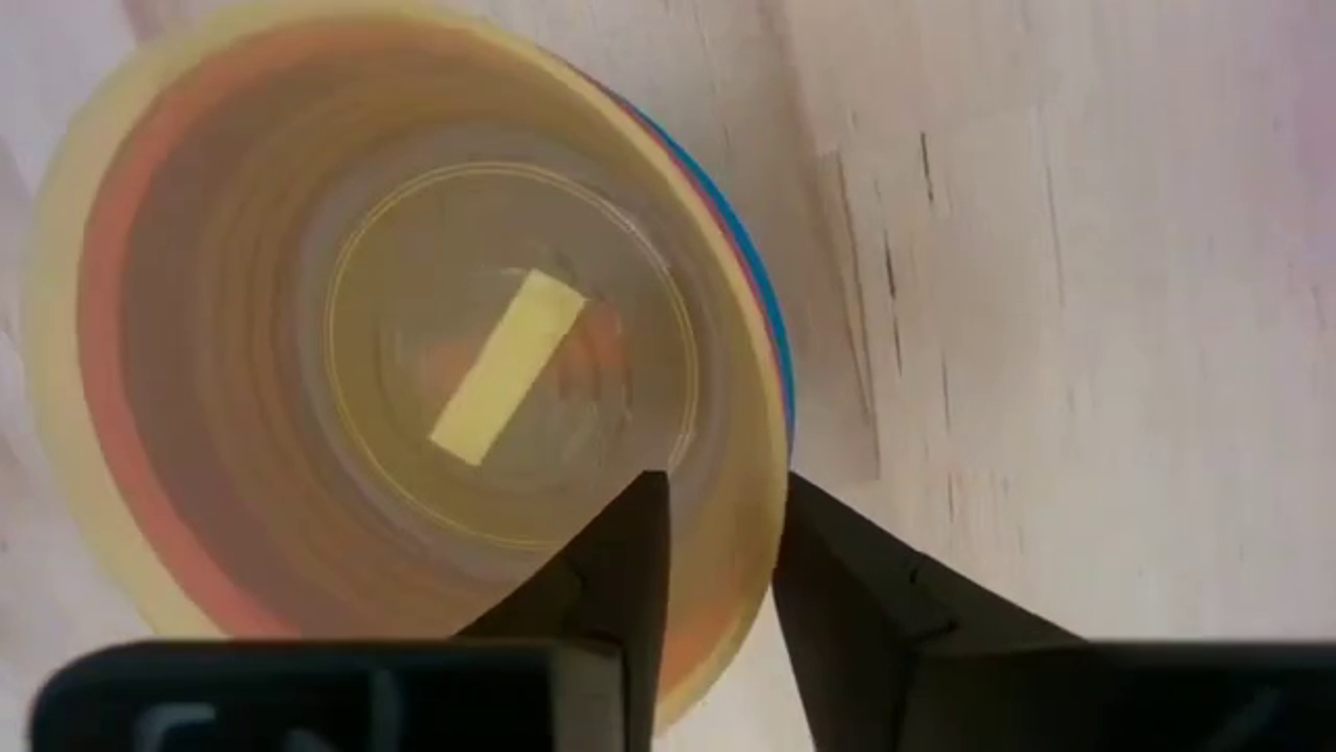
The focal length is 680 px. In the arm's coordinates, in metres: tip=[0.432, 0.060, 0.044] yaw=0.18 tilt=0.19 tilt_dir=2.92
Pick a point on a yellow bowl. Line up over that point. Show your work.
Yellow bowl: pixel (272, 358)
Where the gripper would land: (730, 493)
Gap right in the image ~ -0.092 m
Gap up in the image ~ 0.015 m
Image right, in the arm's axes = (cos(yaw), sin(yaw)) = (cos(0.18), sin(0.18)) = (0.984, 0.179)
Image up, in the arm's axes = (-sin(yaw), cos(yaw)) = (-0.179, 0.984)
Move = gap right * image right + gap up * image up = -0.092 * (0.984, 0.179) + 0.015 * (-0.179, 0.984) = (-0.093, -0.002) m
Goal = tip + move = (0.432, 0.060) + (-0.093, -0.002) = (0.339, 0.058) m
Distance to move = sqrt((-0.093)**2 + (-0.002)**2) = 0.093 m
Lined up already (within 0.02 m)? 0.093 >= 0.02, so no
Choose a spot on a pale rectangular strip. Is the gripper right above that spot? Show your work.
Pale rectangular strip: pixel (510, 366)
Where the gripper would land: (730, 493)
Gap right in the image ~ -0.049 m
Gap up in the image ~ 0.011 m
Image right, in the arm's axes = (cos(yaw), sin(yaw)) = (cos(0.18), sin(0.18)) = (0.984, 0.179)
Image up, in the arm's axes = (-sin(yaw), cos(yaw)) = (-0.179, 0.984)
Move = gap right * image right + gap up * image up = -0.049 * (0.984, 0.179) + 0.011 * (-0.179, 0.984) = (-0.050, 0.002) m
Goal = tip + move = (0.432, 0.060) + (-0.050, 0.002) = (0.382, 0.062) m
Distance to move = sqrt((-0.050)**2 + 0.002**2) = 0.050 m
Lined up (within 0.02 m)? 0.050 >= 0.02, so no
